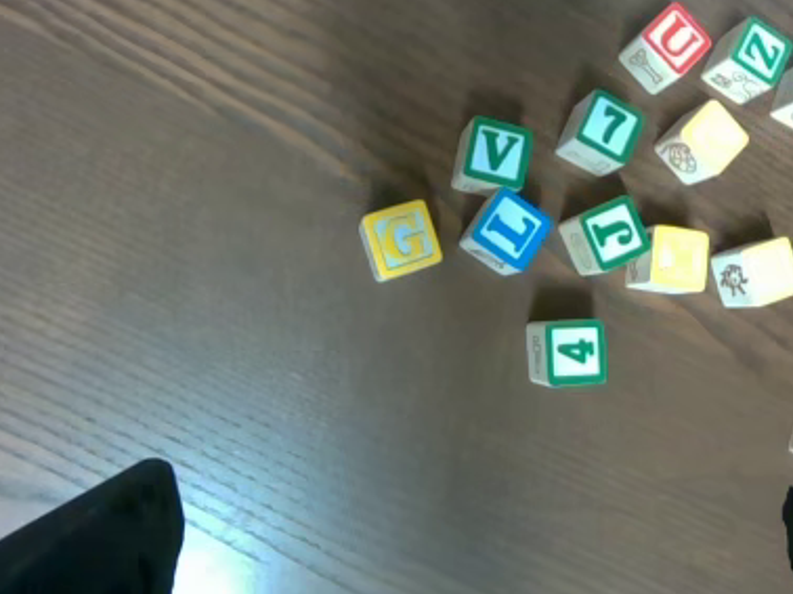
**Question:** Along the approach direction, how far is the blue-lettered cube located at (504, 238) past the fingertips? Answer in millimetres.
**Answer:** Still 222 millimetres.

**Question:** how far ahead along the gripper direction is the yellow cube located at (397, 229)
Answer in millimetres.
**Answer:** About 214 millimetres along the axis.

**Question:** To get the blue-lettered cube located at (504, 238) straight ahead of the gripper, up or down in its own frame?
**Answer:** Go down.

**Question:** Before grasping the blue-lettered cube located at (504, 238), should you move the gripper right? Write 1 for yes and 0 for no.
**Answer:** 1

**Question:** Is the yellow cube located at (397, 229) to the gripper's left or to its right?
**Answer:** I'd say left.

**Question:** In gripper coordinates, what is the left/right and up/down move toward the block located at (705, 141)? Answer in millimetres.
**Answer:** You'd move 117 millimetres right and 28 millimetres down.

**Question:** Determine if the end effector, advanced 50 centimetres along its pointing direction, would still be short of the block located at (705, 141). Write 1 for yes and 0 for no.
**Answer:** 0

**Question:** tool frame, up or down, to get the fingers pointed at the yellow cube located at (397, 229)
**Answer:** Move the gripper down.

